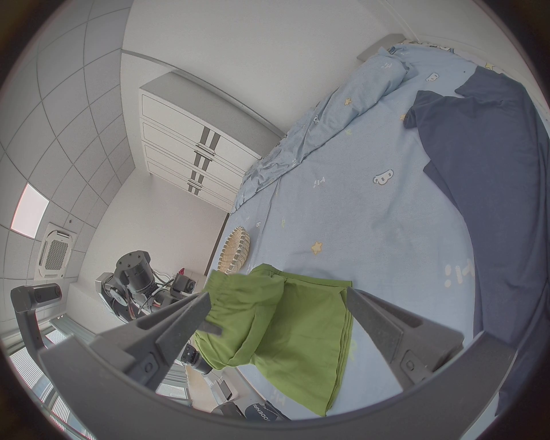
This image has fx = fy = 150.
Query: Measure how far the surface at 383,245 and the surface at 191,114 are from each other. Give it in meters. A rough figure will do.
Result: 1.68 meters.
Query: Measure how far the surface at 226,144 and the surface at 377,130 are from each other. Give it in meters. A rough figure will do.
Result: 1.40 meters.
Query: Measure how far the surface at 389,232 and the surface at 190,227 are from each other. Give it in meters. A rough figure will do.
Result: 3.74 meters.
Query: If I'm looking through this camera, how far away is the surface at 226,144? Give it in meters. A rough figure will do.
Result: 1.38 meters.
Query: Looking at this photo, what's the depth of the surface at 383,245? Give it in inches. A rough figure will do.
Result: 9 inches.
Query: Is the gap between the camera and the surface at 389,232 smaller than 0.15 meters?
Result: No.
